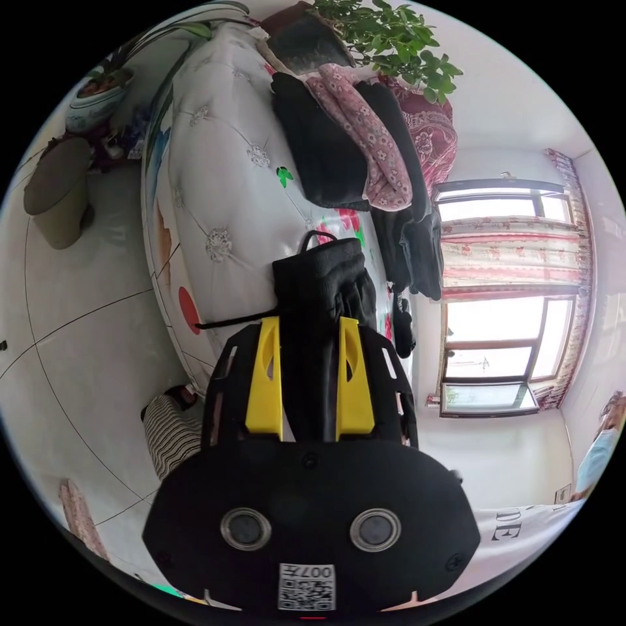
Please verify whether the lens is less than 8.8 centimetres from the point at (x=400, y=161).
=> No.
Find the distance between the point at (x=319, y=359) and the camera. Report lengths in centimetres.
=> 14.9 centimetres.
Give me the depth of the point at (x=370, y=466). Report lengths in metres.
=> 0.043 metres.
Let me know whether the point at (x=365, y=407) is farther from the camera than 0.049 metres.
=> Yes.
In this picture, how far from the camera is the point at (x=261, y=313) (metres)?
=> 0.162 metres.
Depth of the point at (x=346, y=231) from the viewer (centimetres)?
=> 35.1 centimetres.
